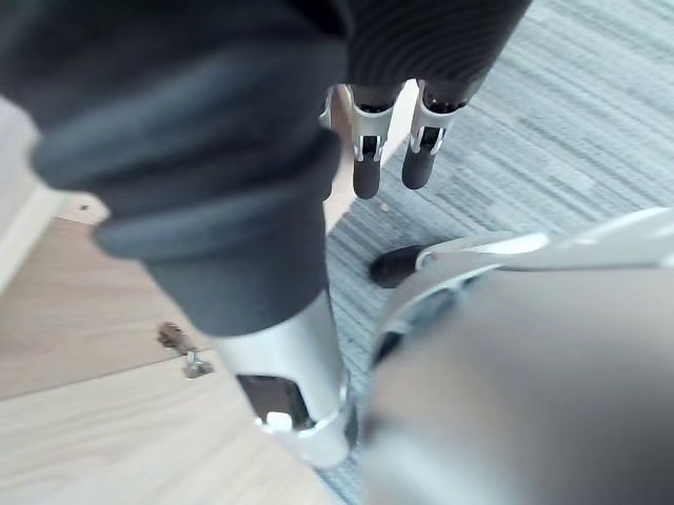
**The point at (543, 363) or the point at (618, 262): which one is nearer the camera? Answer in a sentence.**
In the depth comparison of the point at (543, 363) and the point at (618, 262), the closer one is the point at (543, 363).

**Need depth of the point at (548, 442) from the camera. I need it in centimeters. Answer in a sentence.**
The point at (548, 442) appears at a camera distance of 8.4 cm.

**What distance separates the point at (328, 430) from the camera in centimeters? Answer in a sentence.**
Looking through the camera, the point at (328, 430) is about 6.9 cm away.

